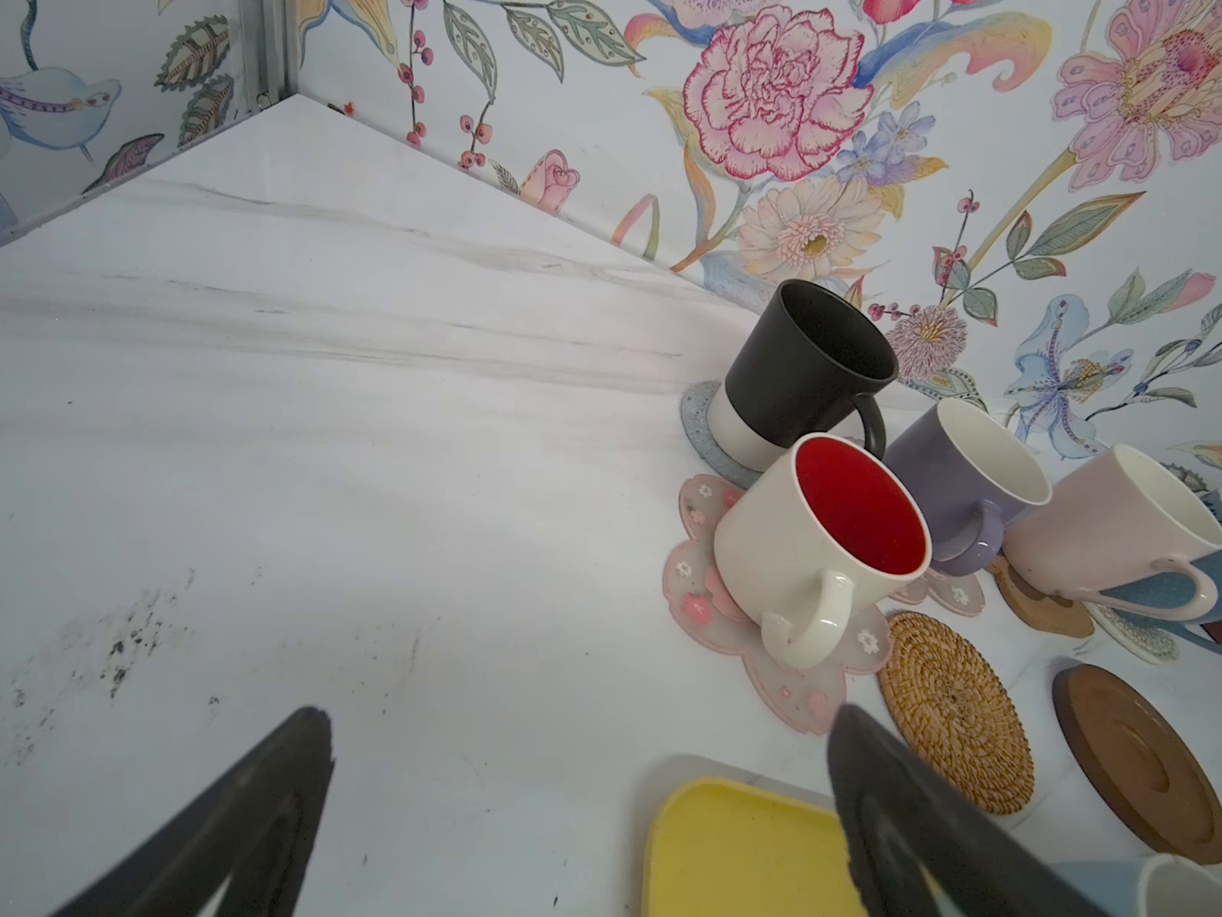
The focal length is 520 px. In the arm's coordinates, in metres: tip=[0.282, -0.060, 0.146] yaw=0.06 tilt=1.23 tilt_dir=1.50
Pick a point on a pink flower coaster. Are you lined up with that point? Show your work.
Pink flower coaster: at (806, 689)
Going straight down, the gripper lands at: (444, 847)
Offset right in the image: about 0.189 m
Offset up in the image: about 0.073 m
Image right, in the arm's axes = (cos(yaw), sin(yaw)) = (cos(0.06), sin(0.06)) = (0.998, 0.060)
Image up, in the arm's axes = (-sin(yaw), cos(yaw)) = (-0.060, 0.998)
Move = offset right * image right + offset up * image up = 0.189 * (0.998, 0.060) + 0.073 * (-0.060, 0.998) = (0.184, 0.084) m
Goal = tip + move = (0.282, -0.060) + (0.184, 0.084) = (0.466, 0.024) m
Length of the move = sqrt(0.184^2 + 0.084^2) = 0.202 m
Lined up (within 0.02 m)? 0.202 >= 0.02, so no
